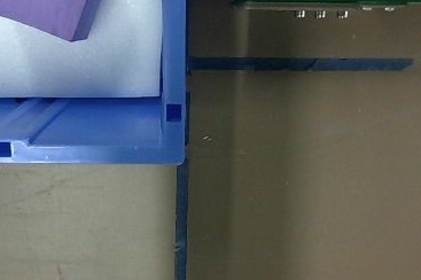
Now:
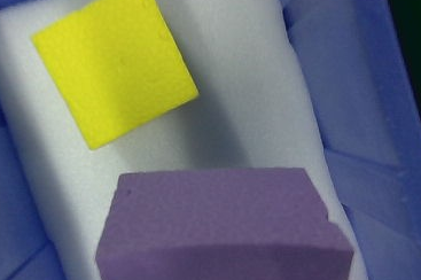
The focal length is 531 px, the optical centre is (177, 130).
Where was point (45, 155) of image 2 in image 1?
out of view
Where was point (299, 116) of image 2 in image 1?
out of view
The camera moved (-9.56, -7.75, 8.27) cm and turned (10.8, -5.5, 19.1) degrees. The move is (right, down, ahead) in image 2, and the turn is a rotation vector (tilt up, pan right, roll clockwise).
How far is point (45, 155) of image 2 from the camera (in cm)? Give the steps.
Same point in image 1: out of view, so can't triangulate
Depth ≈ 31.5 cm
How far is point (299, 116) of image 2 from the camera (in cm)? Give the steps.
Same point in image 1: out of view, so can't triangulate
Depth ≈ 30.8 cm
